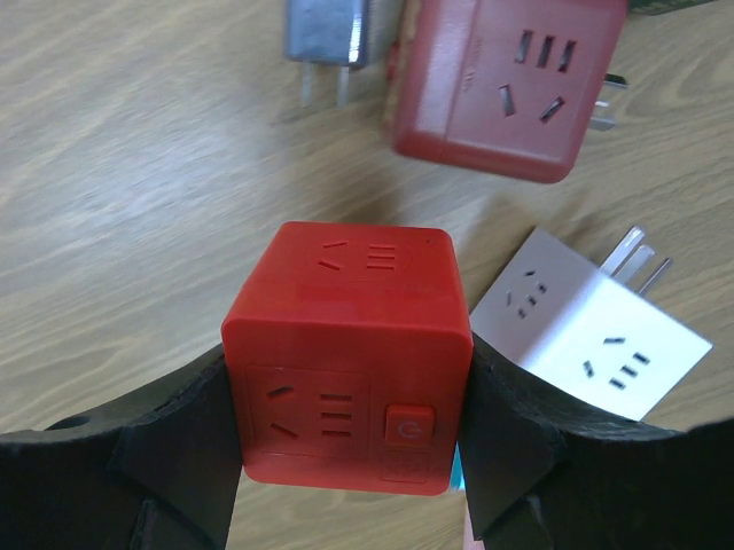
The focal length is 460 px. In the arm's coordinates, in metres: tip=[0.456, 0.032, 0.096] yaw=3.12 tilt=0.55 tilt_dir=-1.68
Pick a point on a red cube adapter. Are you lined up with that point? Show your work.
Red cube adapter: at (350, 356)
Going straight down, the gripper lands at: (353, 336)
Offset right in the picture ≈ -0.001 m
Offset up in the picture ≈ 0.015 m, after correcting for the viewing angle (in raw pixels, the point is below the landing spot)
Picture right, in the arm's axes = (cos(yaw), sin(yaw)) = (cos(3.12), sin(3.12)) = (-1.000, 0.022)
Picture up, in the arm's axes = (-sin(yaw), cos(yaw)) = (-0.022, -1.000)
Move = offset right * picture right + offset up * picture up = -0.001 * (-1.000, 0.022) + 0.015 * (-0.022, -1.000) = (0.001, -0.015) m
Target = tip + move = (0.456, 0.032) + (0.001, -0.015) = (0.457, 0.017) m
Length of the move = sqrt(0.001^2 + (-0.015)^2) = 0.015 m
Lined up (within 0.02 m)? 0.015 < 0.02, so yes
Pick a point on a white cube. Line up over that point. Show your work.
White cube: at (591, 327)
Going straight down, the gripper lands at: (353, 336)
Offset right in the picture ≈ 0.084 m
Offset up in the picture ≈ -0.002 m
Picture right, in the arm's axes = (cos(yaw), sin(yaw)) = (cos(3.12), sin(3.12)) = (-1.000, 0.022)
Picture up, in the arm's axes = (-sin(yaw), cos(yaw)) = (-0.022, -1.000)
Move = offset right * picture right + offset up * picture up = 0.084 * (-1.000, 0.022) + (-0.002) * (-0.022, -1.000) = (-0.084, 0.004) m
Target = tip + move = (0.456, 0.032) + (-0.084, 0.004) = (0.372, 0.036) m
Length of the move = sqrt((-0.084)^2 + 0.004^2) = 0.084 m
Already lined up (within 0.02 m)? 0.084 >= 0.02, so no
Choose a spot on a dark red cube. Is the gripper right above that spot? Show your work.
Dark red cube: at (505, 80)
Going straight down, the gripper lands at: (353, 336)
Offset right in the picture ≈ 0.045 m
Offset up in the picture ≈ 0.078 m
Picture right, in the arm's axes = (cos(yaw), sin(yaw)) = (cos(3.12), sin(3.12)) = (-1.000, 0.022)
Picture up, in the arm's axes = (-sin(yaw), cos(yaw)) = (-0.022, -1.000)
Move = offset right * picture right + offset up * picture up = 0.045 * (-1.000, 0.022) + 0.078 * (-0.022, -1.000) = (-0.047, -0.077) m
Target = tip + move = (0.456, 0.032) + (-0.047, -0.077) = (0.409, -0.045) m
Length of the move = sqrt((-0.047)^2 + (-0.077)^2) = 0.090 m
Lined up (within 0.02 m)? 0.090 >= 0.02, so no
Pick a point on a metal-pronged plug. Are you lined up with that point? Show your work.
Metal-pronged plug: at (327, 34)
Going straight down, the gripper lands at: (353, 336)
Offset right in the picture ≈ -0.006 m
Offset up in the picture ≈ 0.095 m
Picture right, in the arm's axes = (cos(yaw), sin(yaw)) = (cos(3.12), sin(3.12)) = (-1.000, 0.022)
Picture up, in the arm's axes = (-sin(yaw), cos(yaw)) = (-0.022, -1.000)
Move = offset right * picture right + offset up * picture up = -0.006 * (-1.000, 0.022) + 0.095 * (-0.022, -1.000) = (0.004, -0.095) m
Target = tip + move = (0.456, 0.032) + (0.004, -0.095) = (0.460, -0.063) m
Length of the move = sqrt(0.004^2 + (-0.095)^2) = 0.095 m
Lined up (within 0.02 m)? 0.095 >= 0.02, so no
